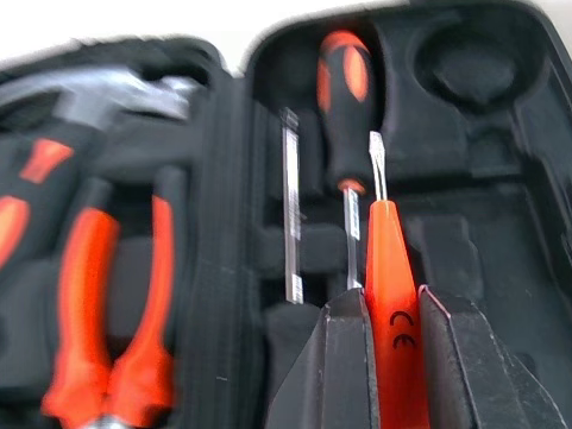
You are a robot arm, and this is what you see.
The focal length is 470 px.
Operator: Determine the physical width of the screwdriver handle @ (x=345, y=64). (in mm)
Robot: It measures about 23 millimeters.
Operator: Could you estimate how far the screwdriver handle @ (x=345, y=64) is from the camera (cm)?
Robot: I'd say 20.9 centimeters.
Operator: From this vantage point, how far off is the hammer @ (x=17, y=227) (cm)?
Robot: 18.8 centimeters from the camera.
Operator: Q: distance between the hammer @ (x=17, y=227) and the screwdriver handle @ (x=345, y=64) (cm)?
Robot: It comes to 15.4 centimeters.
